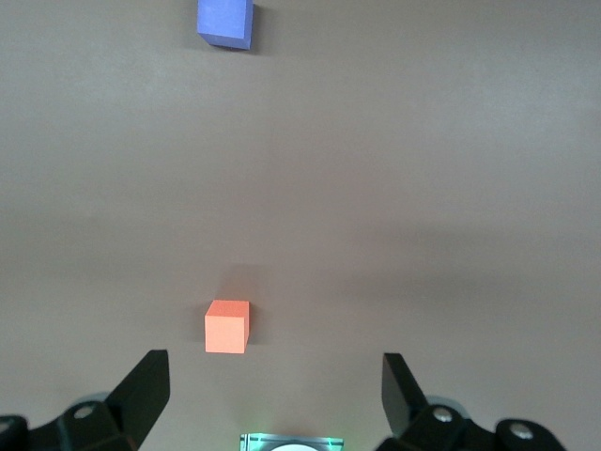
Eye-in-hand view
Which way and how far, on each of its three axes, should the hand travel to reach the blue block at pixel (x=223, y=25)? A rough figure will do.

9 centimeters to the left, 28 centimeters up, 33 centimeters forward

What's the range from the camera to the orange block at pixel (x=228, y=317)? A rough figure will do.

56 centimeters

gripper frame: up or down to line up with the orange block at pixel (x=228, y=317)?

Down

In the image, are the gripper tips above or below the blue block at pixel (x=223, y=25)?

Below

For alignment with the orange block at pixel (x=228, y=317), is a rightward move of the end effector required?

No

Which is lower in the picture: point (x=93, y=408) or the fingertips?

Point (x=93, y=408)

